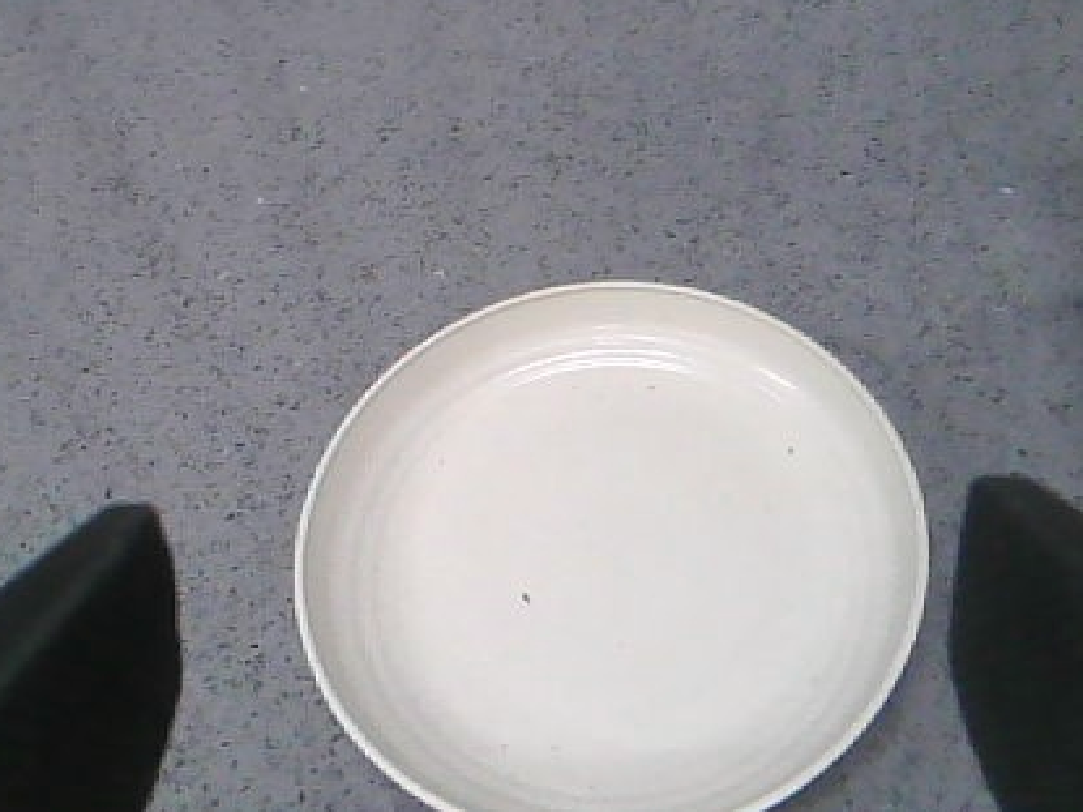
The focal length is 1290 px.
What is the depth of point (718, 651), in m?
0.388
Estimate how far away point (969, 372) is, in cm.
46.0
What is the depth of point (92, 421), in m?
0.485
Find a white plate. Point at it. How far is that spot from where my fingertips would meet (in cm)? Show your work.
Where the fingertips would meet: at (567, 572), depth ≈ 12.0 cm
White plate: at (611, 539), depth ≈ 41.7 cm
Forward = object depth - fingertip depth = 41.7 - 12.0 = 29.7 cm
Right of the fingertips ≈ 1.5 cm
Down from the fingertips ≈ 6.4 cm
Straight-line distance = √(forward² + right² + down²) = √(29.7² + 1.5² + 6.4²) = 30.4 cm
